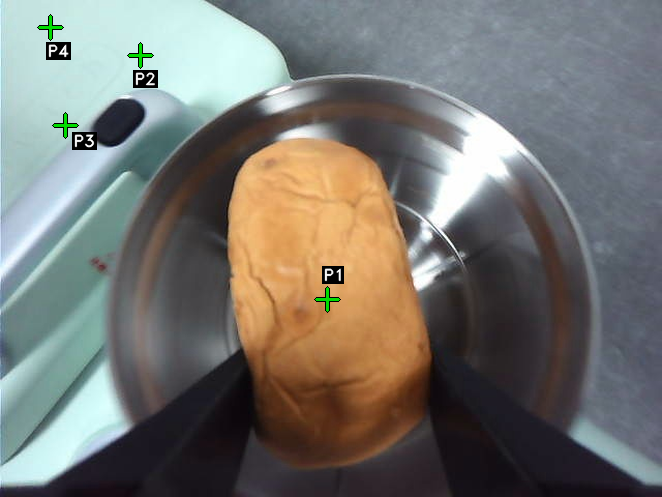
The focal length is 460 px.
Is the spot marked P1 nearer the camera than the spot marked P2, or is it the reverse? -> spot marked P1
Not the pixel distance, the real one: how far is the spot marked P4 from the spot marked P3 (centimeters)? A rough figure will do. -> 6
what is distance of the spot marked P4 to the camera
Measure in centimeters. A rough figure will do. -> 24
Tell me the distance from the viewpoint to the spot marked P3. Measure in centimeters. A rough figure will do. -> 22
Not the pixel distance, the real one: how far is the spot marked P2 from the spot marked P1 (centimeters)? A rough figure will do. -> 19
